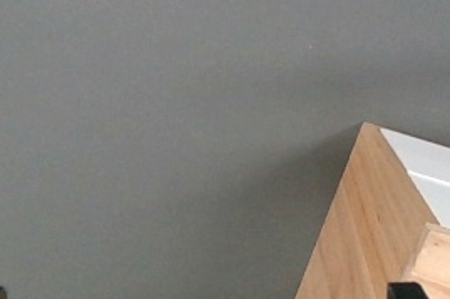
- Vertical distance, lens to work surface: 559 millimetres
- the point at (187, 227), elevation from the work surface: 0 millimetres
